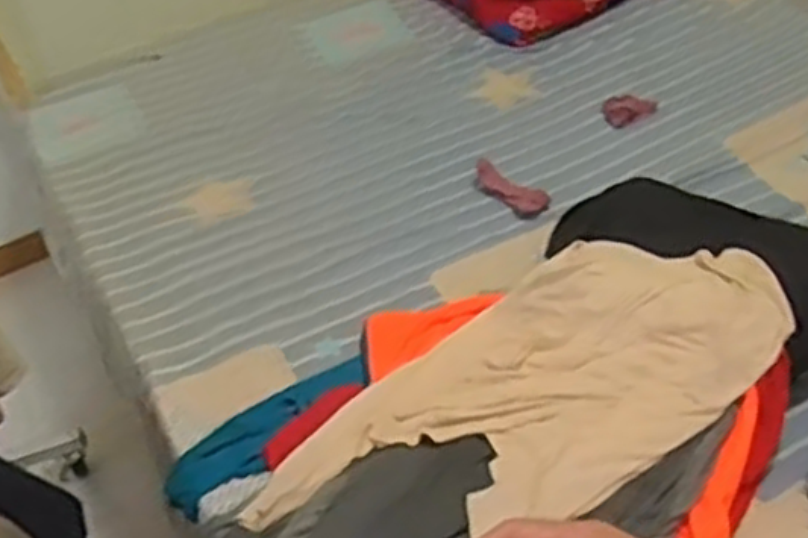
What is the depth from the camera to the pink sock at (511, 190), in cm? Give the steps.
Edge pixels: (474, 166), (549, 208)
Physical span parallel to the image plane ≈ 15.0 cm
Apparent span = √((549 − 474)² + (208 − 166)²) = 86 px
Focal length ≈ 1000 px
Distance = focal length × physical span / apparent span = 1000 × 15.0 / 86 = 174.4 cm
